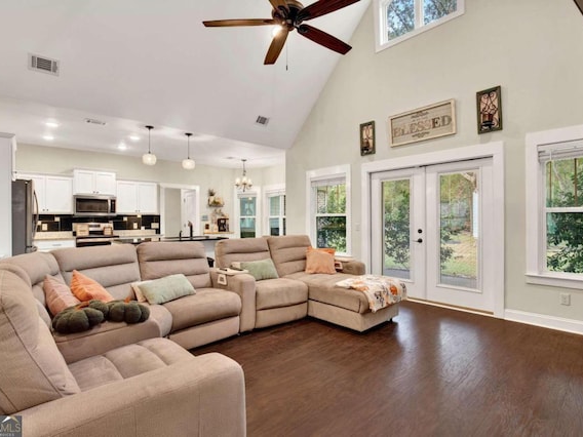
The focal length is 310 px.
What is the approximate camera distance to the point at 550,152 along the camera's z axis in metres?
3.52

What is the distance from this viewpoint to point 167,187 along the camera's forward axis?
829 centimetres

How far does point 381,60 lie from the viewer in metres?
5.06

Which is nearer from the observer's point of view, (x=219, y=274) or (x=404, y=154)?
(x=219, y=274)

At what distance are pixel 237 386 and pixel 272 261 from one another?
9.66 feet

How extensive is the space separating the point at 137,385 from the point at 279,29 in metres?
3.10

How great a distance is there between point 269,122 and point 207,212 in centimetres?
408

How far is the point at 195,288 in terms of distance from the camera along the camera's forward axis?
11.1 ft

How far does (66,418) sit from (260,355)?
2006 millimetres

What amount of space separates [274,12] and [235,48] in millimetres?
1972

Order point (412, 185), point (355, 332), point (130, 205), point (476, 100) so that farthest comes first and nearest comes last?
point (130, 205) > point (412, 185) > point (476, 100) > point (355, 332)

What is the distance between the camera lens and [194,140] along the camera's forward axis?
20.6 ft

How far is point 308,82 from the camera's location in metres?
5.70

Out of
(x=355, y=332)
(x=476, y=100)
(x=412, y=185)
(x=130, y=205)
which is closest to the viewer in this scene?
(x=355, y=332)

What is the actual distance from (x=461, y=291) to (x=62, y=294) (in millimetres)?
4444

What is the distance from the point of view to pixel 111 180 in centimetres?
718

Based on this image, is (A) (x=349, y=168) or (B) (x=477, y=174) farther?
(A) (x=349, y=168)

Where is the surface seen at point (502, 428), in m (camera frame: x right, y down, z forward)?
(1.22, 1.22, 1.83)

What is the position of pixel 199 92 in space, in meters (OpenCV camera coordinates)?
(-1.44, -1.97, 4.86)

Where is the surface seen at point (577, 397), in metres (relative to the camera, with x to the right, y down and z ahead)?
(1.92, 1.21, 2.13)

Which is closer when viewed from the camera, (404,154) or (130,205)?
(404,154)

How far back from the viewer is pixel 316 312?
3751 millimetres

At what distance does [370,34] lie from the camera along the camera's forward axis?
206 inches
